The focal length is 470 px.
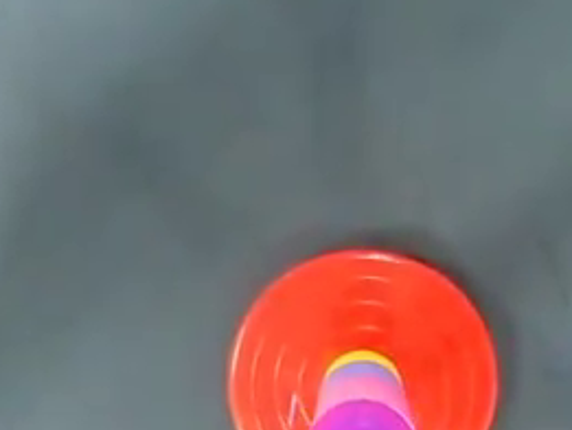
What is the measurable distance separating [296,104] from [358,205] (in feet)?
0.28

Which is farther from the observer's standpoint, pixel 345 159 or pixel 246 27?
pixel 246 27

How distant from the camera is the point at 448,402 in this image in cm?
24.5

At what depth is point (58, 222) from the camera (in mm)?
346

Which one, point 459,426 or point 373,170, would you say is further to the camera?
point 373,170

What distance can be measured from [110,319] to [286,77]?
215 millimetres

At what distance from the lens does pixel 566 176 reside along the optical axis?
281mm

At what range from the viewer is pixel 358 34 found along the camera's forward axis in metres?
0.33

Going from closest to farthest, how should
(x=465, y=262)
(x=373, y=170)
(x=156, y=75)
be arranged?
1. (x=465, y=262)
2. (x=373, y=170)
3. (x=156, y=75)

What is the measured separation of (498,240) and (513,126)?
0.09m

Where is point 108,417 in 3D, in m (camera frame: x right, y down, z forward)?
(-0.139, 0.142, 0.306)

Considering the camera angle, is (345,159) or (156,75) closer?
(345,159)

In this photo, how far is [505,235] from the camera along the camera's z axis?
0.923 ft

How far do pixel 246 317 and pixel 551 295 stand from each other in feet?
0.66

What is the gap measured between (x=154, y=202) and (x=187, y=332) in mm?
96

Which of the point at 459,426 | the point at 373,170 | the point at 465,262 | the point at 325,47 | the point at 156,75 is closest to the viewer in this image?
the point at 459,426

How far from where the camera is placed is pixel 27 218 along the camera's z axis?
35.4 cm

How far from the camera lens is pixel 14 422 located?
0.32 meters

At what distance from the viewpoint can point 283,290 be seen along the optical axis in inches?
10.98

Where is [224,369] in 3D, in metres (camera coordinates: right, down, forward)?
(-0.043, 0.101, 0.297)

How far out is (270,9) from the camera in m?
0.35

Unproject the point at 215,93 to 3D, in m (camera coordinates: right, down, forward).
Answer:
(-0.054, -0.093, 0.341)

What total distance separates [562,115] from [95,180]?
35.3cm
